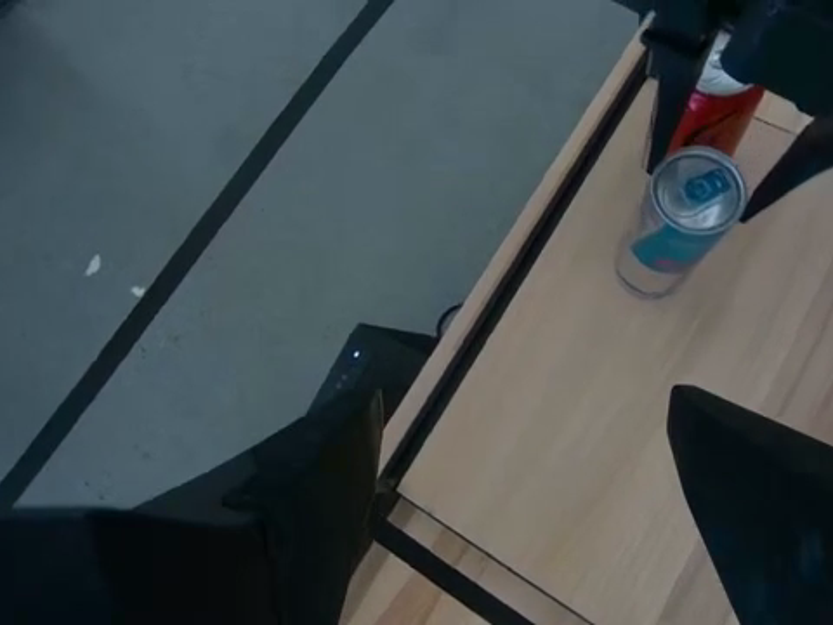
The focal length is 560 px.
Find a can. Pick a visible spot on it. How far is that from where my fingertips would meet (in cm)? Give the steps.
Where the fingertips would meet: at (541, 416), depth ≈ 11.0 cm
Can: at (696, 197), depth ≈ 30.3 cm
Forward = object depth - fingertip depth = 30.3 - 11.0 = 19.3 cm
Right of the fingertips ≈ 10.2 cm
Down from the fingertips ≈ -8.5 cm
Total distance = √(forward² + right² + down²) = √(19.3² + 10.2² + (-8.5)²) = 23.4 cm
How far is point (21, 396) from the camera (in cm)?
145.9
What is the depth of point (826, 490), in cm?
6.8
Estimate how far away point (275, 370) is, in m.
1.394
